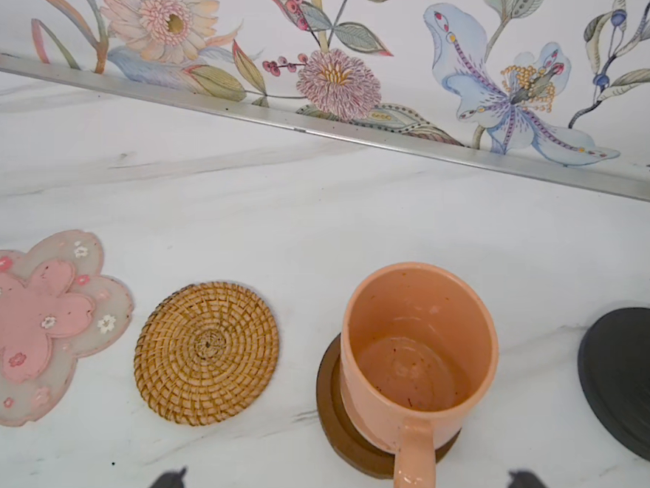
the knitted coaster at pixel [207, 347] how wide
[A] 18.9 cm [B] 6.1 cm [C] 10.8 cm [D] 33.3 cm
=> C
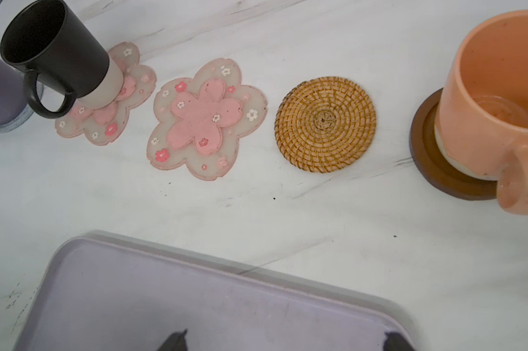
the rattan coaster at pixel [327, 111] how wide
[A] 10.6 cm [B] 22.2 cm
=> A
